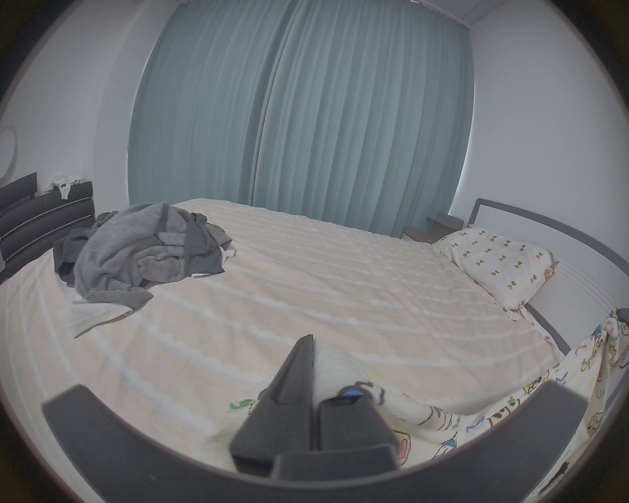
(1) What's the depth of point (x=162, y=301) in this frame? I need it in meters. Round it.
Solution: Somewhere near 0.24 meters.
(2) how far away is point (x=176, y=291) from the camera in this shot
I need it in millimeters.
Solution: About 280 millimeters from the camera.
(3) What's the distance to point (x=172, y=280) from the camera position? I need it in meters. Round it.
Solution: It's about 0.30 meters away.
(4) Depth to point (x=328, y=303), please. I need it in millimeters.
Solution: Maybe 350 millimeters.
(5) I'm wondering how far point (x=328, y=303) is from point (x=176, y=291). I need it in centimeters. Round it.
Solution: About 32 centimeters.
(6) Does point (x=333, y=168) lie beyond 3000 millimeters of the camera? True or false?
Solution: false
